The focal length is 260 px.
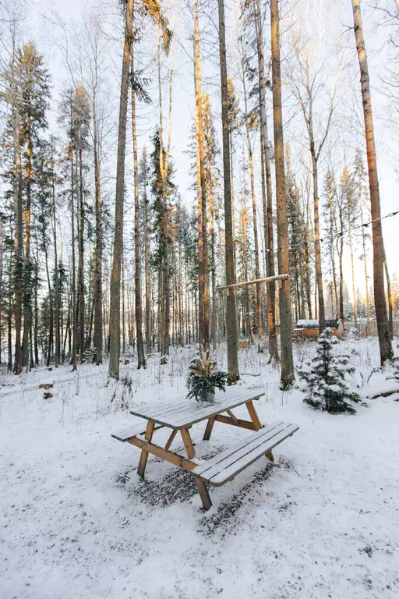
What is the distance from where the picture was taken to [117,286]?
28.8 feet

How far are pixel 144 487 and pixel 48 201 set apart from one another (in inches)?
740

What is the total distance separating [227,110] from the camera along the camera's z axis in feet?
22.2

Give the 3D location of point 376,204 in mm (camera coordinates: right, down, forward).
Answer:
(4796, -2561, 7043)

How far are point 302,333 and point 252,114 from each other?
14.6 meters

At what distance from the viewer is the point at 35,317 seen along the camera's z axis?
2311cm

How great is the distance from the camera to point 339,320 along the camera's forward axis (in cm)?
1891

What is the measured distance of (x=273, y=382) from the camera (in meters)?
6.82

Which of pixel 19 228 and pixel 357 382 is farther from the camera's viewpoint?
pixel 19 228

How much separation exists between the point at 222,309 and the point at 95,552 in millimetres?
31572

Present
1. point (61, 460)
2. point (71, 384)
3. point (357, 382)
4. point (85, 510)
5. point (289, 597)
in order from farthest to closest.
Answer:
point (71, 384) > point (357, 382) > point (61, 460) > point (85, 510) > point (289, 597)

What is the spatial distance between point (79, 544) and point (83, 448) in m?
1.91

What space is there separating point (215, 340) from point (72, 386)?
11.0m

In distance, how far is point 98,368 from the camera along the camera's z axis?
12.4 m

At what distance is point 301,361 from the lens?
28.1 feet

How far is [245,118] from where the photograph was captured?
11.0m

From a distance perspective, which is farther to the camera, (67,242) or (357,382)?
(67,242)

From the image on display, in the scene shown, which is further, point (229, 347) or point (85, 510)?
point (229, 347)

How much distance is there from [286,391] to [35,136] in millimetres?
16898

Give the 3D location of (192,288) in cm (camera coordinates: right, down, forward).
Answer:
(-75, -119, 2955)

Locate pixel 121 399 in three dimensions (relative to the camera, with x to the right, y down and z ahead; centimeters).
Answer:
(-188, 241, 626)

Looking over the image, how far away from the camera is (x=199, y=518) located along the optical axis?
242 cm

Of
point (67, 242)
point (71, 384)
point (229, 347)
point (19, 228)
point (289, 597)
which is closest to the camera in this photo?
point (289, 597)
